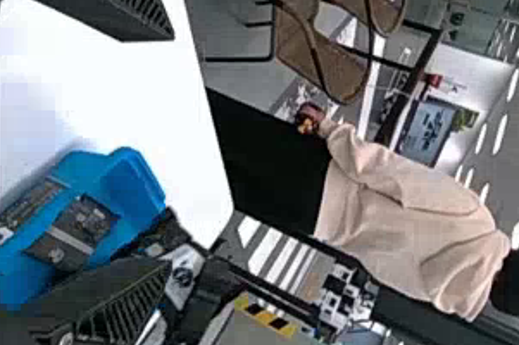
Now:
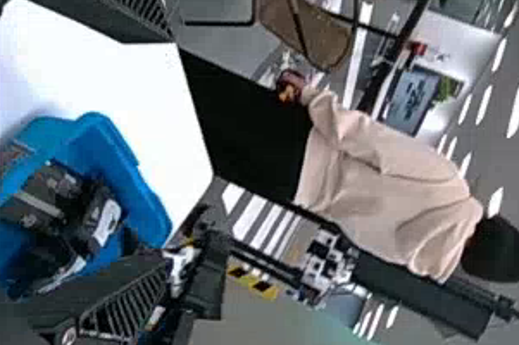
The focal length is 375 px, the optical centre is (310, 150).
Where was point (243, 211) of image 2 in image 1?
[259, 244]
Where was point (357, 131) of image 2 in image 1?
[377, 164]
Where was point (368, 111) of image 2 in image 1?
[385, 142]
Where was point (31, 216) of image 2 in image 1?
[59, 250]
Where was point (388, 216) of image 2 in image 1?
[411, 251]
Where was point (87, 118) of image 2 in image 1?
[118, 152]
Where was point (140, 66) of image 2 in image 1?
[168, 102]
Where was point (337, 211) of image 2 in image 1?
[357, 245]
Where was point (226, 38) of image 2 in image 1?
[244, 74]
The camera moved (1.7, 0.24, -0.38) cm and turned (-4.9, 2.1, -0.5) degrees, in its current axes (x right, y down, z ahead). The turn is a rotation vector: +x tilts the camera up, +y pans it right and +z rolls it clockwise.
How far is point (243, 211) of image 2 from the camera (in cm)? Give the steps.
Match in image 1: (259, 244)
Lens distortion: small
Without the rotation = (259, 244) rotated by (4.9, -2.1, 0.5) degrees = (245, 210)
Parallax in x = 245 - 243 = 2 px, too small to triangulate
Estimated depth ≈ 391.4 cm
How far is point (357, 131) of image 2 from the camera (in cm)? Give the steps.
Match in image 1: (377, 164)
Lens distortion: small
Without the rotation = (377, 164) rotated by (4.9, -2.1, 0.5) degrees = (363, 132)
Parallax in x = 363 - 357 = 6 px, too small to triangulate
Estimated depth ≈ 110.1 cm
